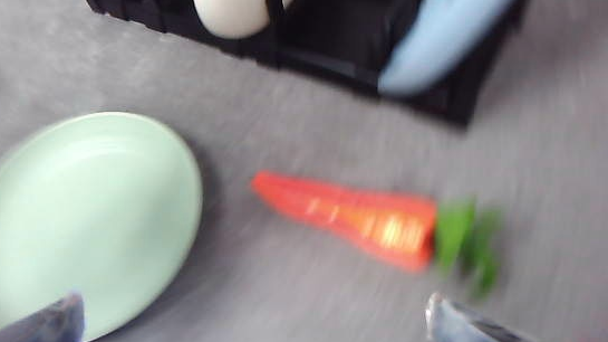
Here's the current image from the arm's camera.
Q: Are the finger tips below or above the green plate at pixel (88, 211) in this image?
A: below
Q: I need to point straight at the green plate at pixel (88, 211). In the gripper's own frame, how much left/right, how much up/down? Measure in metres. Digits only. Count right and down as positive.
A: [-0.141, 0.079]
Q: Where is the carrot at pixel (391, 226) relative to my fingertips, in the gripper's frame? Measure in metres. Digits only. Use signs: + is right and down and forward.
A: [0.083, 0.052, 0.177]
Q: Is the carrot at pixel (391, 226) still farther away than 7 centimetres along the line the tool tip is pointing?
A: yes
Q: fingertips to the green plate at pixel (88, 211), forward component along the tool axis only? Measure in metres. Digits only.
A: 0.272
